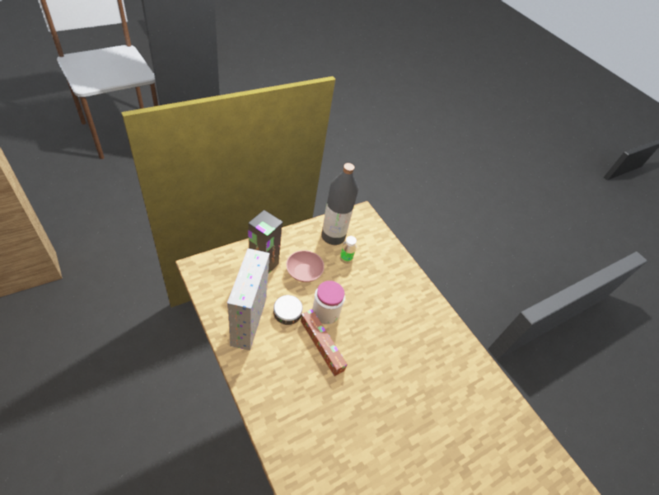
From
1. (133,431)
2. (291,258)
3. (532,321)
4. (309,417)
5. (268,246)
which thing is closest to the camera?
(309,417)

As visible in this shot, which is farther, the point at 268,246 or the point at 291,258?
the point at 291,258

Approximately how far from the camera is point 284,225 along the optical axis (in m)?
2.14

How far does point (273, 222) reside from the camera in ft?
4.18

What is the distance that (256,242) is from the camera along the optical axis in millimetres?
1299

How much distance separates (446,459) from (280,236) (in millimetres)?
746

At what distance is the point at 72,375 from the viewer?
1.90 metres

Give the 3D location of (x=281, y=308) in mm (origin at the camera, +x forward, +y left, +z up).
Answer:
(1293, 140, -178)

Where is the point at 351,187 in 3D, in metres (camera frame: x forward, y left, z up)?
(1.337, -0.066, 0.179)

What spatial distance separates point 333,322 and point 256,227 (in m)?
0.36

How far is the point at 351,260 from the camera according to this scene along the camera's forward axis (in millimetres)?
1470

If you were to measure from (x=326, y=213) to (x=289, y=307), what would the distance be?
0.33 meters

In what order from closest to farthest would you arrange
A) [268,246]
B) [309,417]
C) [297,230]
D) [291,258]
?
[309,417] → [268,246] → [291,258] → [297,230]

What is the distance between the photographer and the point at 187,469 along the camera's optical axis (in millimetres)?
1738

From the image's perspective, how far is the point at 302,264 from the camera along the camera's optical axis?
4.739ft

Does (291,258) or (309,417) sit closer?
(309,417)

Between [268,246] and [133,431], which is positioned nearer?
[268,246]

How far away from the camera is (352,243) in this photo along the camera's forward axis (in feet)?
4.62

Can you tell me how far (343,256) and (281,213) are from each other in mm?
687

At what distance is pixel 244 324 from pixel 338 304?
0.28 metres

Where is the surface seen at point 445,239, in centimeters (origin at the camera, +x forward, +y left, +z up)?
(272.2, -70.7, 4.8)

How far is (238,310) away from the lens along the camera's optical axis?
1.08m

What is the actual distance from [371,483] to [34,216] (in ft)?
6.02
